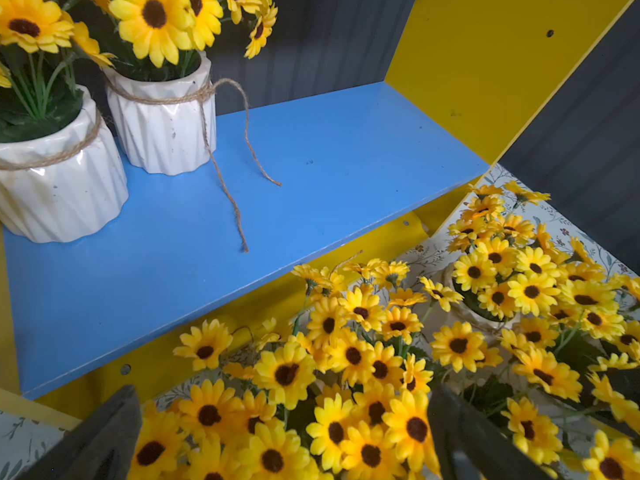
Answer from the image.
1. How far from pixel column 412, row 425 is the bigger-looking pot seen at column 44, row 187?
26.2 centimetres
2. Say the depth of the bigger-looking pot seen at column 44, row 187.
16.2 centimetres
3. Straight-line distance, pixel column 397, row 207 to pixel column 306, row 249?
11.4 centimetres
4. Depth reading at pixel column 98, row 442?
6.9 centimetres
5. delta depth pixel column 300, row 113 vs pixel column 412, row 425?
18.9 centimetres
6. hey which is further back, pixel column 397, row 207 or pixel column 204, row 276
Pixel column 397, row 207
